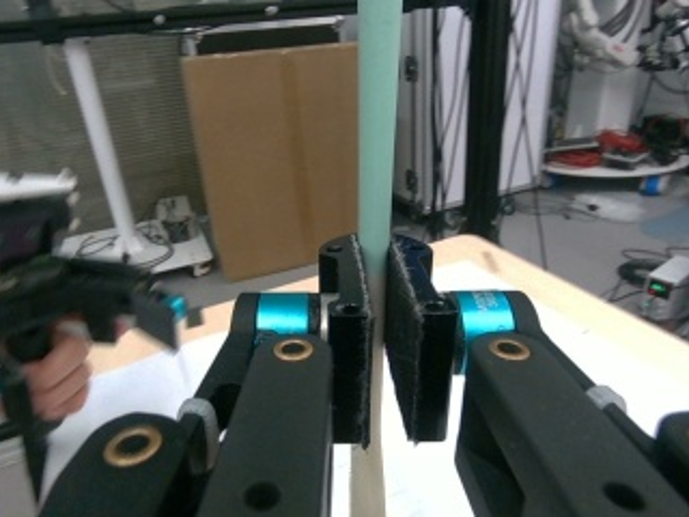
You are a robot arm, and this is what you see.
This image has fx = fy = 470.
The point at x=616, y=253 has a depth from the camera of 207.0 centimetres.
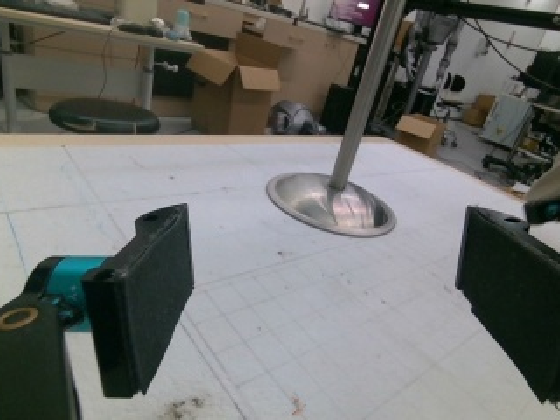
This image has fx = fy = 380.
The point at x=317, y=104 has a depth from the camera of 336.2 centimetres.
